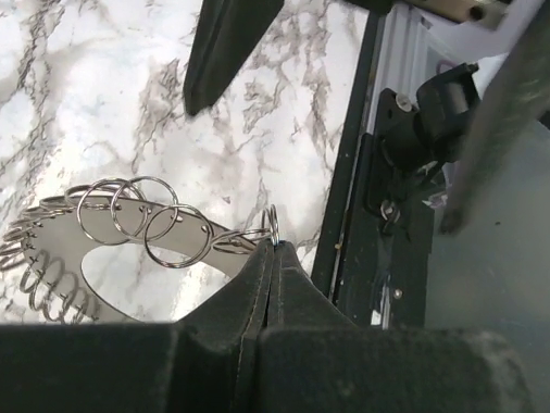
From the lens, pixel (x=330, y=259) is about 45.5 centimeters away.
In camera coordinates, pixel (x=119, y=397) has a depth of 3.1 centimeters.
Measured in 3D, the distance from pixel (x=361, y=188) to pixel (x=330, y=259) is 10.1 centimeters.
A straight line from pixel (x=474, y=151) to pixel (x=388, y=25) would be 62.2 centimeters long.
